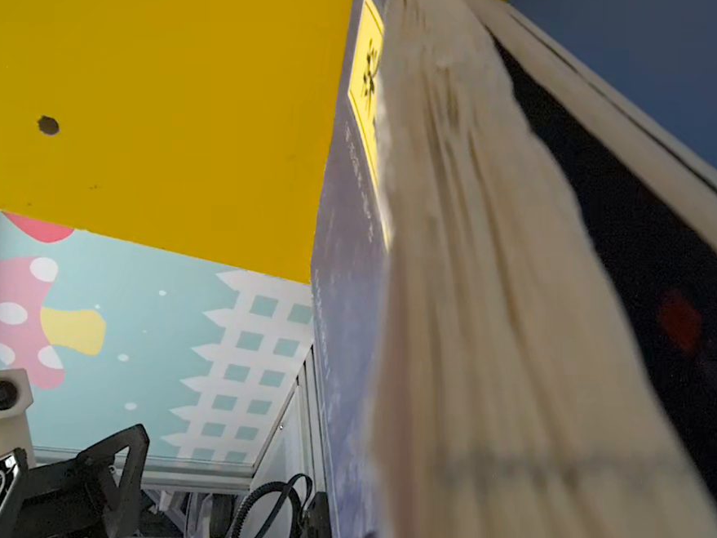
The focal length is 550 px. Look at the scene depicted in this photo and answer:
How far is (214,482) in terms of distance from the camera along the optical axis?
90.6cm

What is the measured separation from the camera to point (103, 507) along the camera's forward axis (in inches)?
16.41

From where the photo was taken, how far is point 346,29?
18.6 cm

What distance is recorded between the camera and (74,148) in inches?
7.90

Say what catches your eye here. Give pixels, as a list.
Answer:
- top navy book (510, 381)

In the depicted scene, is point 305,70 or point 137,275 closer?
point 305,70

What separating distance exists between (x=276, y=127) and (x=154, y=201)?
0.173 ft

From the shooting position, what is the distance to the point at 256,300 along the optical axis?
0.736 m

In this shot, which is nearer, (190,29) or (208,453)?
(190,29)

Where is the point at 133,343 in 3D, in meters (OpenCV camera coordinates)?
(-0.279, 0.088, 0.747)

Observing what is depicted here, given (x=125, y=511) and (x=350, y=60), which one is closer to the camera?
(x=350, y=60)

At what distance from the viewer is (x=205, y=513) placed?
0.956 metres

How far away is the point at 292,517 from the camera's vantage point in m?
0.671

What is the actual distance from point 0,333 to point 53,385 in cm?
9.5

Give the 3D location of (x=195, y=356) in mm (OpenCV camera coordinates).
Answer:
(-212, 109, 777)

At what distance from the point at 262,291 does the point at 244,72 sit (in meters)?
0.552

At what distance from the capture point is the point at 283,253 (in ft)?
0.773
